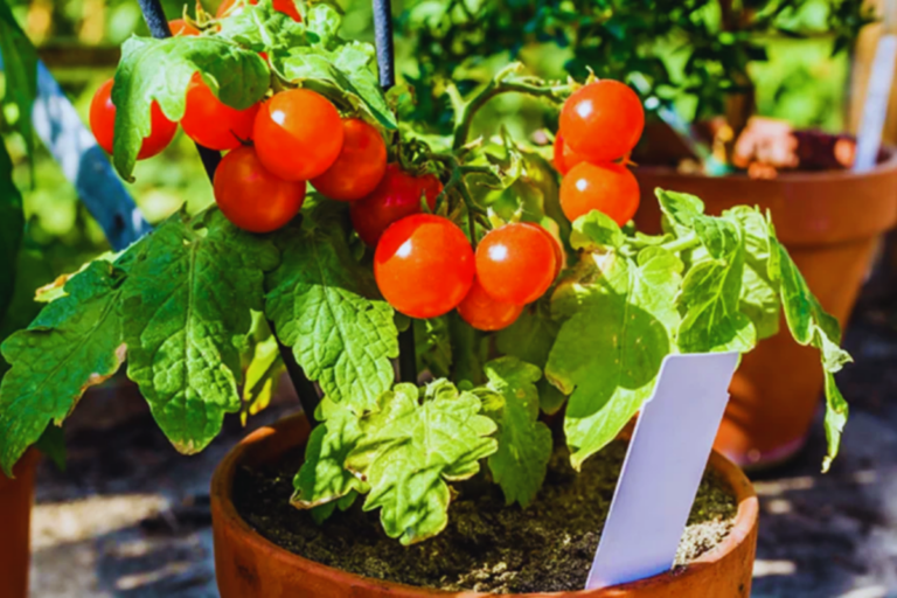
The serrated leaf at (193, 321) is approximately 4.3 centimeters in width.
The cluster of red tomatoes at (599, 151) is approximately 2.7 centimeters in width.
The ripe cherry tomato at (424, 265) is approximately 3.3 centimeters in width.
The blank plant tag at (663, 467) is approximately 2.6 centimeters in width.
